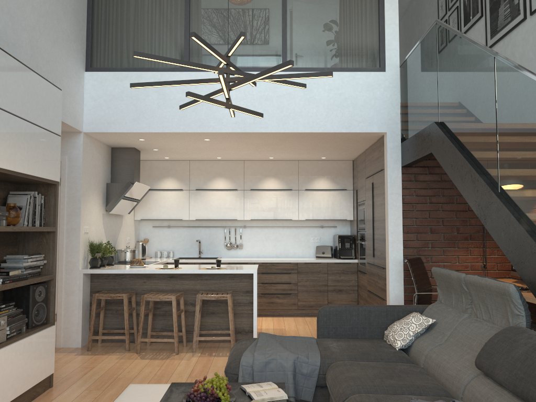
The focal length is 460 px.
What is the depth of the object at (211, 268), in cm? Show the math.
Opposite edges: (200, 268), (226, 268)
Real span ≈ 29.4 cm
Span in pixels = 226 - 200 = 26 px
Depth = focal length * real span / span in pixels = 460 * 29.4 / 26 = 520.2 cm
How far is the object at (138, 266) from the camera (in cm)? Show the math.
Opposite edges: (125, 267), (148, 266)
Real span ≈ 26.5 cm
Span in pixels = sqrt((148 - 125)^2 + (267 - 266)^2) = 23 px
Depth = focal length * real span / span in pixels = 460 * 26.5 / 23 = 530.0 cm
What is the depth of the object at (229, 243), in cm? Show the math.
Opposite edges: (235, 227), (235, 249)
Real span ≈ 35.2 cm
Span in pixels = 249 - 227 = 22 px
Depth = focal length * real span / span in pixels = 460 * 35.2 / 22 = 736.0 cm
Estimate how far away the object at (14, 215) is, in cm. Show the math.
Opposite edges: (13, 203), (13, 225)
Real span ≈ 16.6 cm
Span in pixels = 225 - 203 = 22 px
Depth = focal length * real span / span in pixels = 460 * 16.6 / 22 = 347.1 cm
